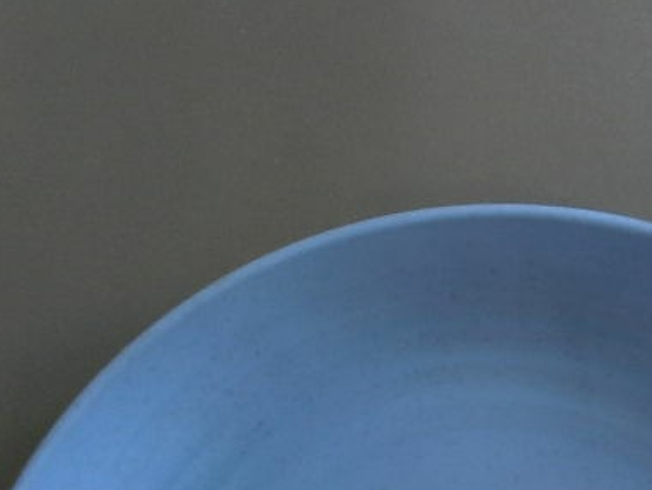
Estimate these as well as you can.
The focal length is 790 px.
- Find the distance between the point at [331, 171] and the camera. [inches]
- about 7.8 in
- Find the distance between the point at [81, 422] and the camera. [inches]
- about 6.5 in
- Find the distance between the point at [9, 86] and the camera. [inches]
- about 8.7 in
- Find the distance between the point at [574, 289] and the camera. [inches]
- about 6.4 in
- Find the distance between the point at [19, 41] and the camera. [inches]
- about 8.7 in
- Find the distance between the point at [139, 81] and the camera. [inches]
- about 8.4 in
